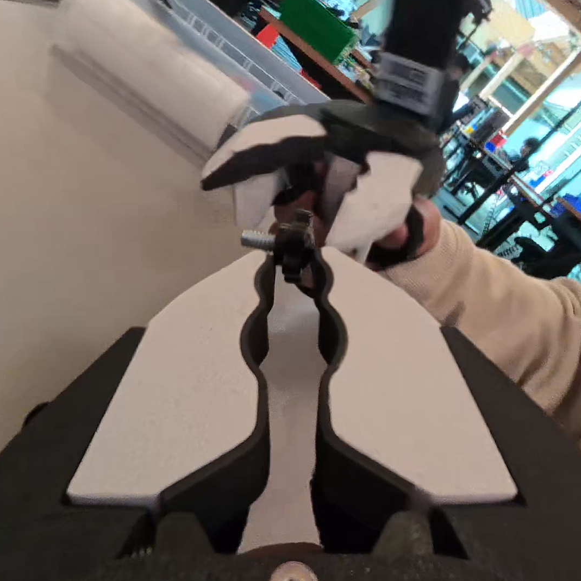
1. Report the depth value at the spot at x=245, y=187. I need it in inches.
9.1 in.
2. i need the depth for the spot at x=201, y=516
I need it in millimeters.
68 mm.
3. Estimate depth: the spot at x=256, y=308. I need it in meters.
0.100 m.
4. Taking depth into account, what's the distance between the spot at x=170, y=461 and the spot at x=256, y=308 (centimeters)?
4.1 cm.
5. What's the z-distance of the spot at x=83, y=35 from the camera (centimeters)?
43.7 cm.
